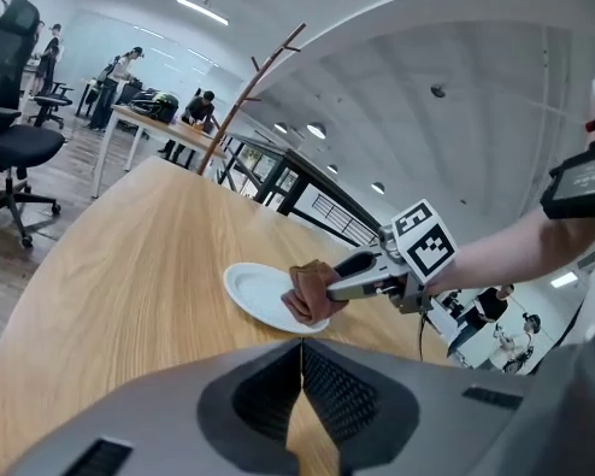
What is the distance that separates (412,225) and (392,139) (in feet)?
16.440

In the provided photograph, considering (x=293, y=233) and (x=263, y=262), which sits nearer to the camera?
(x=263, y=262)

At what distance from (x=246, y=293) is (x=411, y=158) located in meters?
5.403

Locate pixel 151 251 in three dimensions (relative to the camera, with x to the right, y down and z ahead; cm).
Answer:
(-18.1, 1.5, 18.9)

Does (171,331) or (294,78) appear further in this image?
(294,78)

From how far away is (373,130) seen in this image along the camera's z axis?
410.1 centimetres

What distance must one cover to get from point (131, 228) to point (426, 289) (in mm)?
429

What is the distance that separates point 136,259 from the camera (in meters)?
0.164

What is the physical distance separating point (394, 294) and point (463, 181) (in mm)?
5181

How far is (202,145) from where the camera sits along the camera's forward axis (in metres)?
1.296

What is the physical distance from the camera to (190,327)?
14.7 centimetres

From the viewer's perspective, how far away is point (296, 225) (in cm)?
78.4

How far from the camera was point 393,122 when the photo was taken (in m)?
3.453

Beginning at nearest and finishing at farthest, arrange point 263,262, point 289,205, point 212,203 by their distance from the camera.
point 263,262
point 212,203
point 289,205

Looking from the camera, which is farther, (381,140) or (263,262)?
(381,140)

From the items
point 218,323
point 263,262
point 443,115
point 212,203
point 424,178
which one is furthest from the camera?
point 424,178

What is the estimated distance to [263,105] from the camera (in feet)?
17.520

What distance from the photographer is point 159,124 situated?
1083mm

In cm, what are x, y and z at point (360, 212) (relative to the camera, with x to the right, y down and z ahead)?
(40.8, -16.6, 113.5)

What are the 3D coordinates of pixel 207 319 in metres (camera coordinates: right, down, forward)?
(-0.093, 0.084, 0.165)

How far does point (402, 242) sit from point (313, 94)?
5392mm

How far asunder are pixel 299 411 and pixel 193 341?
119 millimetres

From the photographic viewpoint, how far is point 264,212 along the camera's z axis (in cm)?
65.4
